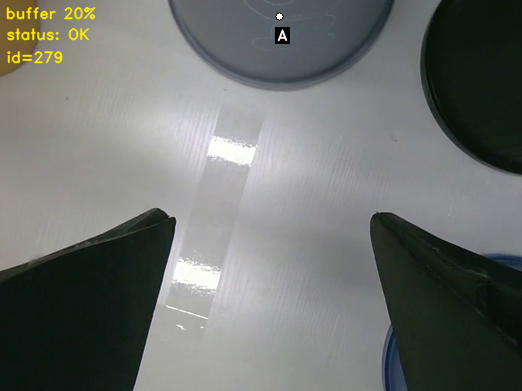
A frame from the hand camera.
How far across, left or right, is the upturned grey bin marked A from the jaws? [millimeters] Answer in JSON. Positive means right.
{"right_mm": 4}
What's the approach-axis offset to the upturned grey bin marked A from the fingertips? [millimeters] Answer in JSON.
{"answer_mm": 158}
